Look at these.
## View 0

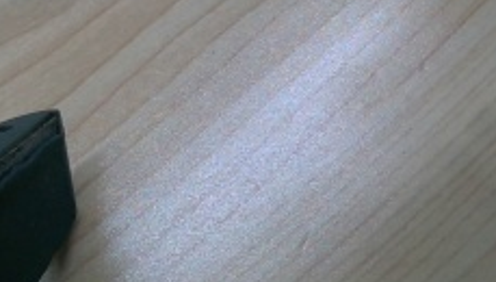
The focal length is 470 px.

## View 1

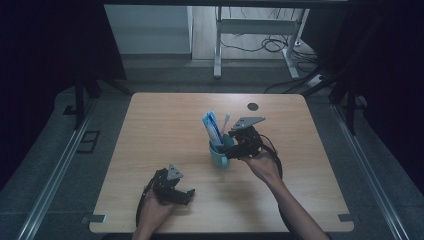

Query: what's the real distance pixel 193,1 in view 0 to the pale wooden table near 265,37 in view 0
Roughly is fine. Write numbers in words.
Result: twenty-one millimetres
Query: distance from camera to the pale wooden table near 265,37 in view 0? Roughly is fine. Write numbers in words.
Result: one hundred fourteen millimetres
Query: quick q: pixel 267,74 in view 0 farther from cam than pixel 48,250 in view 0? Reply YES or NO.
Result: YES
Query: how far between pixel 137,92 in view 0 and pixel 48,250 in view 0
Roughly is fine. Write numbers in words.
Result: forty-three millimetres
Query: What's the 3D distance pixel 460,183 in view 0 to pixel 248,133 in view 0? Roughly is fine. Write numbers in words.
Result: forty-eight millimetres
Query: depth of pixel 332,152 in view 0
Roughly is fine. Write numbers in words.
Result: one hundred three millimetres
